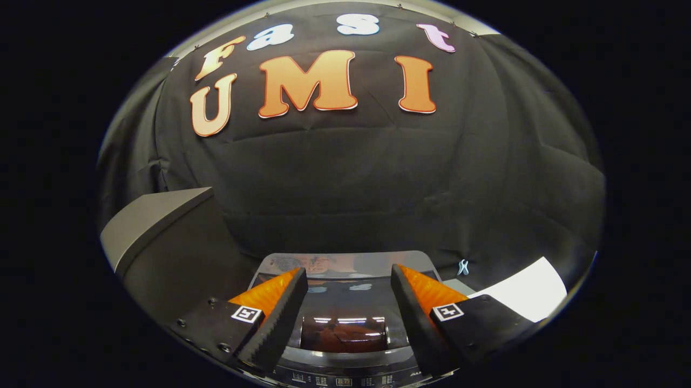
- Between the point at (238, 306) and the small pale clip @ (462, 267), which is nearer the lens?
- The point at (238, 306), I think.
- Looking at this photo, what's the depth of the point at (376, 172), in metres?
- Maybe 0.644 m.
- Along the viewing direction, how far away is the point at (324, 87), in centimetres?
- It's 49.9 cm away.
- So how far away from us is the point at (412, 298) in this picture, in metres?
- Its depth is about 0.088 m.
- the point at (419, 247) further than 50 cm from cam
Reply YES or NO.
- YES
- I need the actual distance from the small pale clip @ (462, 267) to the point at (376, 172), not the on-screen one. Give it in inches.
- About 38.3 in apart.
